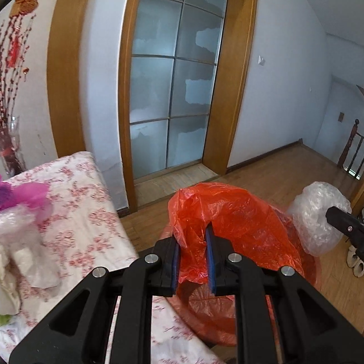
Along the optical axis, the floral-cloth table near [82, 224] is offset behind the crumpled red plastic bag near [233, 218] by 12 cm.
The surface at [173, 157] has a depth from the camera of 166 cm.
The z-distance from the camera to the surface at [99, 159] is 90 cm.
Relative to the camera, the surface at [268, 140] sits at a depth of 206 cm.
